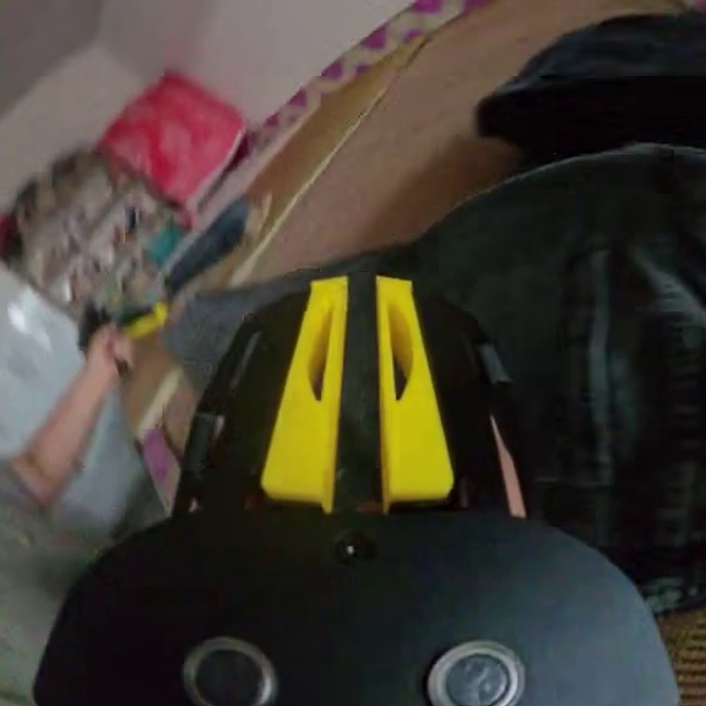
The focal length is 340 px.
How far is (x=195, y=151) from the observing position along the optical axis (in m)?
2.54

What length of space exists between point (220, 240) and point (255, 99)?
89.27 inches

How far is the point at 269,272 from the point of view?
2.675 ft

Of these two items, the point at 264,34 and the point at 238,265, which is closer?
the point at 238,265

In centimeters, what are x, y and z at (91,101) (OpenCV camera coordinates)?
(-270.3, -233.3, 225.6)

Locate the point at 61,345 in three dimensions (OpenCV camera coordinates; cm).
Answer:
(-218.8, 5.3, 210.6)

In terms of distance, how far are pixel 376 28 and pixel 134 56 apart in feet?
8.91

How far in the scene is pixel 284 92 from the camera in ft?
7.19

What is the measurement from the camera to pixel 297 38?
1.71 m

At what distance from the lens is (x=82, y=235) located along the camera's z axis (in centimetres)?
248.2

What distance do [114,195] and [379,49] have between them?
265.3 centimetres

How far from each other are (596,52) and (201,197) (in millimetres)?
3115

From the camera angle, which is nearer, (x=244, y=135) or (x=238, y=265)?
(x=238, y=265)

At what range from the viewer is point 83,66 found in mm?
2089

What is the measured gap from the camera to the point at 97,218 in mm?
2523

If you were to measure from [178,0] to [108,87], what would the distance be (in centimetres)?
138.1

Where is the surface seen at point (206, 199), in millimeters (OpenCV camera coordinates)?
(-1335, -1320, 2733)

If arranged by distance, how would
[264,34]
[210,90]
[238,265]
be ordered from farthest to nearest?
[210,90]
[264,34]
[238,265]

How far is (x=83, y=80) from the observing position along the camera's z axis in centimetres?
214.6

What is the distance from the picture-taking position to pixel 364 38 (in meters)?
1.55

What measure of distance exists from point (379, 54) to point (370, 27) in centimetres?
18.6

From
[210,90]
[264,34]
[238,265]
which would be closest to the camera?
[238,265]
